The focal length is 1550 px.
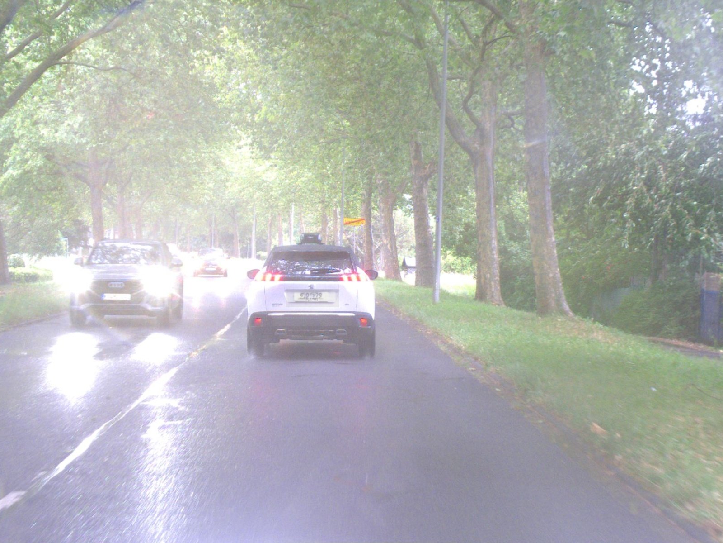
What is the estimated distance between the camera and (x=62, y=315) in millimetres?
31462

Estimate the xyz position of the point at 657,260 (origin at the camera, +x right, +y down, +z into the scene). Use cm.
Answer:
(906, -33, 4725)

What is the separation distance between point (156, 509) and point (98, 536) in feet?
2.64

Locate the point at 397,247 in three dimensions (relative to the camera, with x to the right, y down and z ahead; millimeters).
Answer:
(1676, -1091, 71992)

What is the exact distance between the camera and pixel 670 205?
41.0 m

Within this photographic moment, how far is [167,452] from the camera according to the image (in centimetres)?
1103

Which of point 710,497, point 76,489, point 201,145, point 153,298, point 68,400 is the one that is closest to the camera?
point 710,497

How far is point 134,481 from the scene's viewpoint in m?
9.72

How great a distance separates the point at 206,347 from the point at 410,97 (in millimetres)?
26138

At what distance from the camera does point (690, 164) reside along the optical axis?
42.5 m

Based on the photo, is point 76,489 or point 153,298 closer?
point 76,489

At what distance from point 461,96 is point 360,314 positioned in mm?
22358

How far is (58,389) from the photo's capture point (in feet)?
50.6

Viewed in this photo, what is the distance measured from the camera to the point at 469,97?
154 feet

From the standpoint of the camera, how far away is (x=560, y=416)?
1350 centimetres

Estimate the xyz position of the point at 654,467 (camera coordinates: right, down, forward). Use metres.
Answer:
(1.89, 1.25, 9.97)

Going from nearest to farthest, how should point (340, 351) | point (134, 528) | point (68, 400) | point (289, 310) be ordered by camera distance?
point (134, 528)
point (68, 400)
point (289, 310)
point (340, 351)

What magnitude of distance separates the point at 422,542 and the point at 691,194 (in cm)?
3549

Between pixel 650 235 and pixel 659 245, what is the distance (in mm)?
1863

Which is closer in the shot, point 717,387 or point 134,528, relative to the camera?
point 134,528

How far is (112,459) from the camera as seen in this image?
35.0ft

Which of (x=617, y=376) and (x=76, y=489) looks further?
(x=617, y=376)

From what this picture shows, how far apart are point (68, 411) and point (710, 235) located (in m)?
34.1
